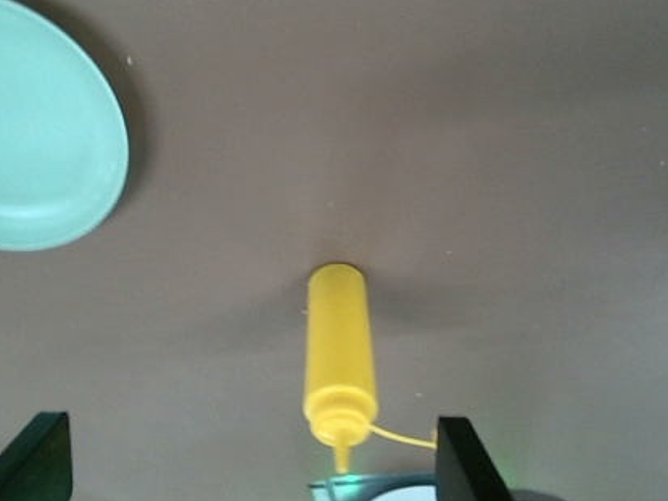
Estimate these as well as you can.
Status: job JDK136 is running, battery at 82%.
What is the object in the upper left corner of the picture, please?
A round plate
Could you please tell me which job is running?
Job JDK136
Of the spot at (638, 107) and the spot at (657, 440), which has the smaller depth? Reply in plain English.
The nearer one is the spot at (638, 107).
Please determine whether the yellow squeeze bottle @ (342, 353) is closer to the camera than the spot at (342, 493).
yes
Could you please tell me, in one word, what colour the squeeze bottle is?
Yellow
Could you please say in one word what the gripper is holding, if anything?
Nothing
